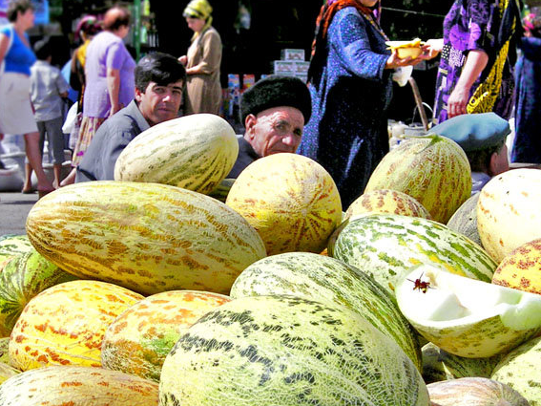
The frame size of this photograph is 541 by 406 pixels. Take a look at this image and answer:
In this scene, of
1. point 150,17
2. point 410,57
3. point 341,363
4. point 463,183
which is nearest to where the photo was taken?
point 341,363

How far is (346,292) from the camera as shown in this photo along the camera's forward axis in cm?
158

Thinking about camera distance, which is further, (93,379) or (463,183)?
(463,183)

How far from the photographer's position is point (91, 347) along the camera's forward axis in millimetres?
1654

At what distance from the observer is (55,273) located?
201 cm

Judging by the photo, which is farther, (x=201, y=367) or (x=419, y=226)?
(x=419, y=226)

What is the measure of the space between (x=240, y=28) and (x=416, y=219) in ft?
29.5

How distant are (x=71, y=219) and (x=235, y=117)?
9051 millimetres

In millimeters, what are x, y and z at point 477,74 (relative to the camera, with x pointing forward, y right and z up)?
(4417, 1252, 779)

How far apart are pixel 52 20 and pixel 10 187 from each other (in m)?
7.08

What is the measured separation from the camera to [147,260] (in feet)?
5.80

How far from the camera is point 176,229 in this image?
70.3 inches

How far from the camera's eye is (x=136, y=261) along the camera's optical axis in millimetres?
1774

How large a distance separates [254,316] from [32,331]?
69 centimetres

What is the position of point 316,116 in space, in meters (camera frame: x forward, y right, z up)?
(4.74, 0.30, 0.57)

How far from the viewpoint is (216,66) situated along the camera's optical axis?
8.49m

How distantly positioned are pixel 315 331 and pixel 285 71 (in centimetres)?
806

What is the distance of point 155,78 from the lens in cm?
379

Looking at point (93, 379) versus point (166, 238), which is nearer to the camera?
point (93, 379)

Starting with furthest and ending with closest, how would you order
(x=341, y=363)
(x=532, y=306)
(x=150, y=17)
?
(x=150, y=17), (x=532, y=306), (x=341, y=363)

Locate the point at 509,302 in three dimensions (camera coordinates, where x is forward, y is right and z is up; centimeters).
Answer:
(152, 50, -21)

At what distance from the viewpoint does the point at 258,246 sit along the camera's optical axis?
1.89m

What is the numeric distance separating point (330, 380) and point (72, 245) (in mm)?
887
